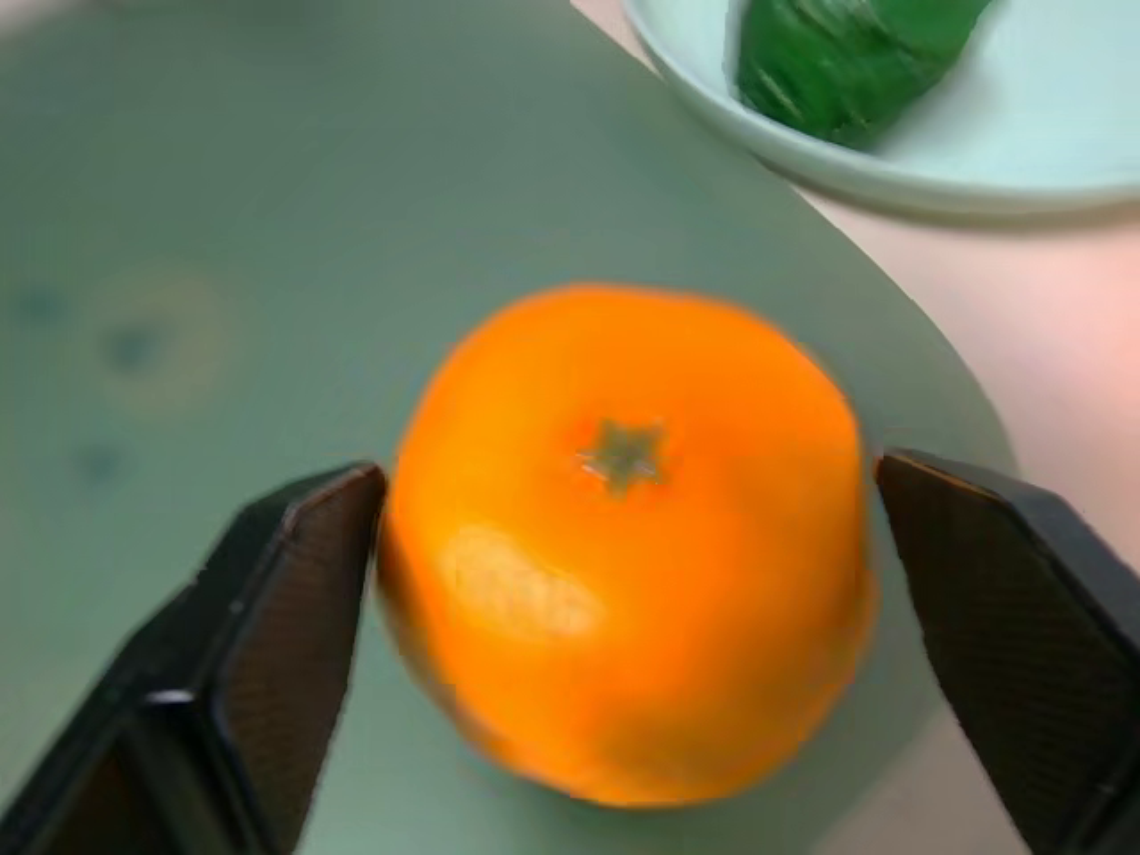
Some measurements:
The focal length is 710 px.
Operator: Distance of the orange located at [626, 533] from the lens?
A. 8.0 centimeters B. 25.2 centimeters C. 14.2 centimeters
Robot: A. 8.0 centimeters
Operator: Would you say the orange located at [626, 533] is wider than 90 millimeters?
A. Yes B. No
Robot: B. No
